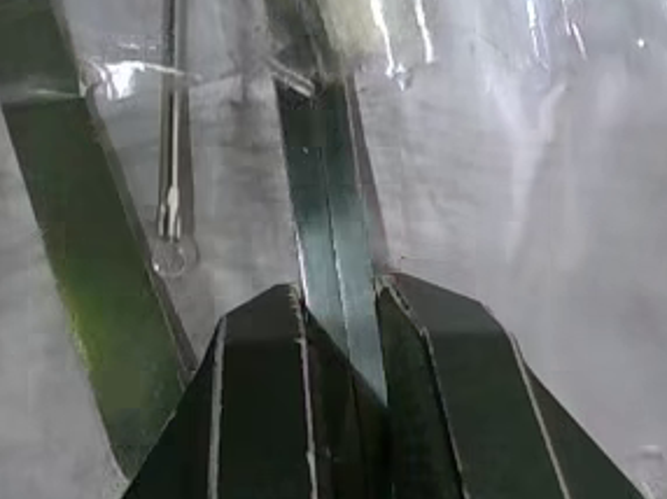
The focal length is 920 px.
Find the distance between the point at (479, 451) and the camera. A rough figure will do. approx. 7cm
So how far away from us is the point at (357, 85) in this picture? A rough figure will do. approx. 11cm
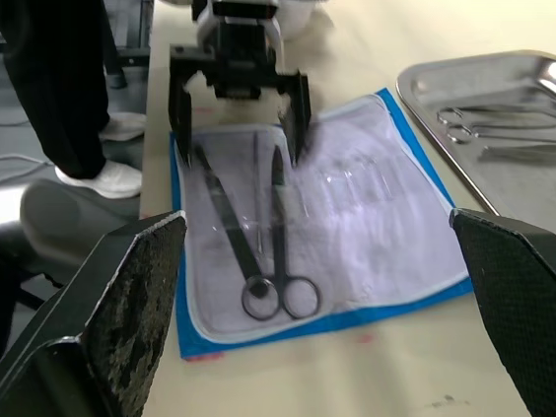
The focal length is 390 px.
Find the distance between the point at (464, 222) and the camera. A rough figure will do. approx. 9cm
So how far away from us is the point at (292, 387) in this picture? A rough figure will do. approx. 20cm
